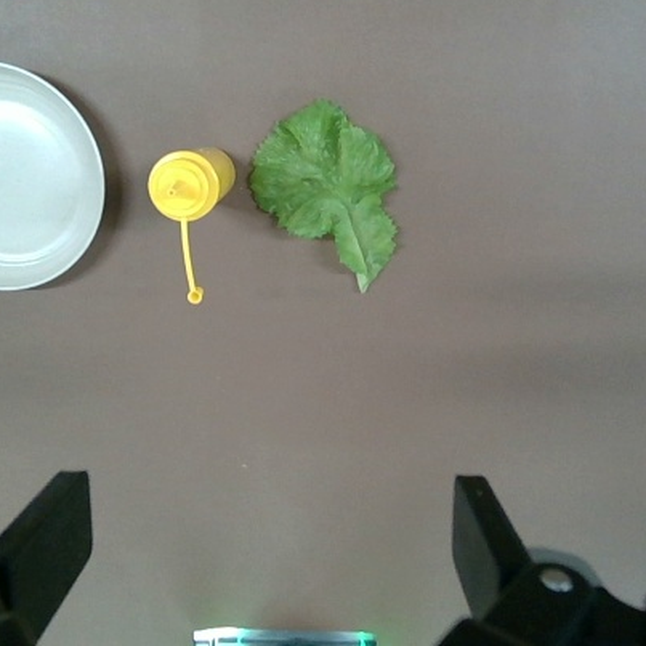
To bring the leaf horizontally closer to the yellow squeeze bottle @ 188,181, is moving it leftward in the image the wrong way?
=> No.
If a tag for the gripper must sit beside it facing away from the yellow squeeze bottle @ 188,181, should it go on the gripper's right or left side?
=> Right.
